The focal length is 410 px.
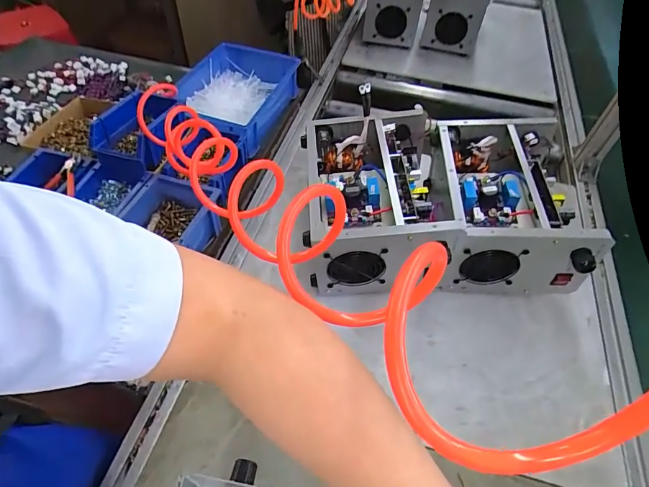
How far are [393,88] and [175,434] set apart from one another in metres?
0.971

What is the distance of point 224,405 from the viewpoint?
560mm

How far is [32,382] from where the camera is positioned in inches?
6.63

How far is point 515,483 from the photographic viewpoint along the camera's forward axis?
516 millimetres

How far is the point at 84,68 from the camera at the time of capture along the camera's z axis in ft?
3.310

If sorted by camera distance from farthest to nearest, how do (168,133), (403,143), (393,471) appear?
(403,143) → (168,133) → (393,471)

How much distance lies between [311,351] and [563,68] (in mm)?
1249

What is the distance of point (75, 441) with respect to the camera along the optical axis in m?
0.477

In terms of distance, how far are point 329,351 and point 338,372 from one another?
0.012 meters

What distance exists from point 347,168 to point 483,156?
0.772 feet

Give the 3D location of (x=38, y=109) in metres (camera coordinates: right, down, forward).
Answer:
(-0.626, -0.294, 0.890)

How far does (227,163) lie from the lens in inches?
21.28

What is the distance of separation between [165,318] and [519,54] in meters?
1.262

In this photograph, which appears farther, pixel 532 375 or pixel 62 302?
pixel 532 375

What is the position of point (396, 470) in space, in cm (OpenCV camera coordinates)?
(3.8, 12.2, 21.8)

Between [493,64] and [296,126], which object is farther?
[493,64]

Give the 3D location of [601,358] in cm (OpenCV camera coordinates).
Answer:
(42.4, 17.6, 62.3)

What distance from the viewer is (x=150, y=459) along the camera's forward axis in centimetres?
50.8

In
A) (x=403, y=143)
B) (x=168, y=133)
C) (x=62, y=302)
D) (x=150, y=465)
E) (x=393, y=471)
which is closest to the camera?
(x=62, y=302)

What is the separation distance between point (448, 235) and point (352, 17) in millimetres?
904

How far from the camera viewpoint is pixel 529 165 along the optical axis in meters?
0.677

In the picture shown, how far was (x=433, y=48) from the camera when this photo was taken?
3.782 feet
